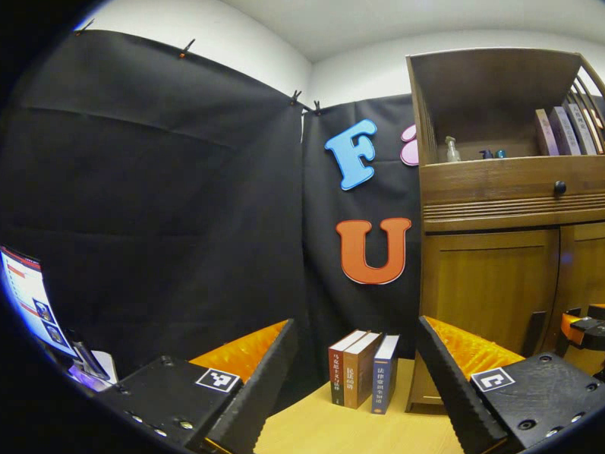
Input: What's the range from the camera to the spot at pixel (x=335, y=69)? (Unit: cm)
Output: Around 171.1 centimetres.
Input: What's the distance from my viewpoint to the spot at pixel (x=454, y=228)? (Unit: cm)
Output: Around 36.3 centimetres.
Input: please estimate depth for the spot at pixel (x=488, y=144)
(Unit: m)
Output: Around 0.620 metres.
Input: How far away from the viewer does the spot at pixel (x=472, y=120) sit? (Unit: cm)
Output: Around 63.7 centimetres.
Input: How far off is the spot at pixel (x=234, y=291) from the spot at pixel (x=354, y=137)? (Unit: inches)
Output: Around 34.2 inches.
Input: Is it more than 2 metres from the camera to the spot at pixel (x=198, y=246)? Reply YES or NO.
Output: NO.
